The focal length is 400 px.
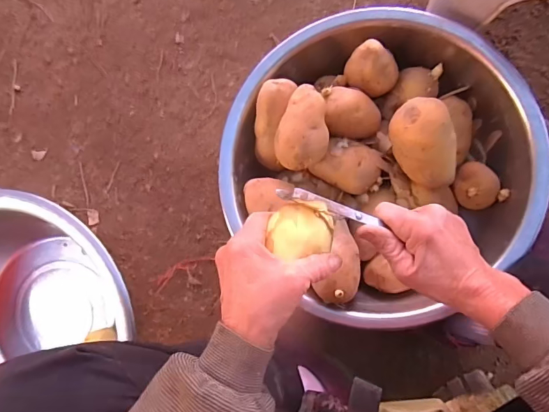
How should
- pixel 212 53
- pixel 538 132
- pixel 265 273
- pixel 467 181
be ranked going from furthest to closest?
pixel 212 53 → pixel 467 181 → pixel 538 132 → pixel 265 273

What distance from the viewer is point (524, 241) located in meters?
0.46

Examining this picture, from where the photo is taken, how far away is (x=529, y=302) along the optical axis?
31.1 cm

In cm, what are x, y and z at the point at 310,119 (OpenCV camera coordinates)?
(4.3, -10.2, 47.4)

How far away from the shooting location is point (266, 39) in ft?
2.15

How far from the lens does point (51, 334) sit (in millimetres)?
738

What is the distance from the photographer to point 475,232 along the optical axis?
21.32 inches

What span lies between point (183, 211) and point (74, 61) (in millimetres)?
340

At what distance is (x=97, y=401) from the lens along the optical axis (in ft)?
1.09

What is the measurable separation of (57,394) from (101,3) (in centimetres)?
66.2

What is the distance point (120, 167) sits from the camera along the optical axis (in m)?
0.70

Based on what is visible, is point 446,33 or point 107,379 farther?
point 446,33

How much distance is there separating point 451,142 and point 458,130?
7.4 centimetres

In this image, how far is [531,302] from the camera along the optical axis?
1.017 feet

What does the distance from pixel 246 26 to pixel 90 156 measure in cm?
35.4

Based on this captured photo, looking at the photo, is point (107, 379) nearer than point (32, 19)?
Yes

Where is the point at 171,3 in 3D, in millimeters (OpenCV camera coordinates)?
(-175, -347, 694)

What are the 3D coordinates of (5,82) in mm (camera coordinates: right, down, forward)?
(-494, -227, 752)

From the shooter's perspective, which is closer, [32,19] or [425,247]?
[425,247]

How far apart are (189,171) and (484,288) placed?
1.584 ft

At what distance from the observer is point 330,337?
60.4 cm

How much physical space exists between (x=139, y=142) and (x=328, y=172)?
34.9cm

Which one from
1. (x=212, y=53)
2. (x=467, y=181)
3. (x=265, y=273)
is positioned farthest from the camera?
(x=212, y=53)
